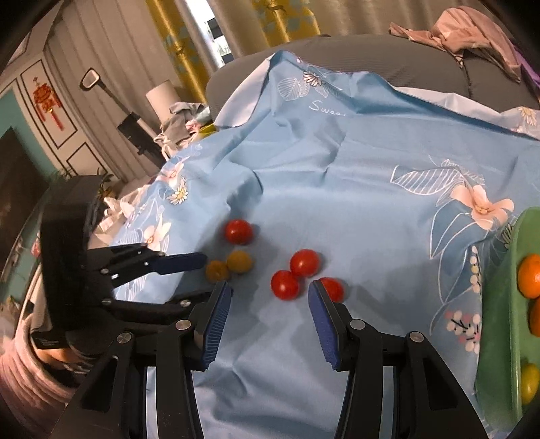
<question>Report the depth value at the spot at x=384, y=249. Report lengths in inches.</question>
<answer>7 in</answer>
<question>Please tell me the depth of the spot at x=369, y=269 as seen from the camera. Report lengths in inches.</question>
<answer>7 in</answer>
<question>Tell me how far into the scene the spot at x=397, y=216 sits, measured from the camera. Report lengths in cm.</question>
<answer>20 cm</answer>
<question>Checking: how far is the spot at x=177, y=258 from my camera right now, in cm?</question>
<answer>18 cm</answer>
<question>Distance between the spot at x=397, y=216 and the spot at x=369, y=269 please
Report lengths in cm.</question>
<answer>7 cm</answer>
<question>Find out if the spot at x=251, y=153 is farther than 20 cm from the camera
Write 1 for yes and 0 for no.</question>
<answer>1</answer>
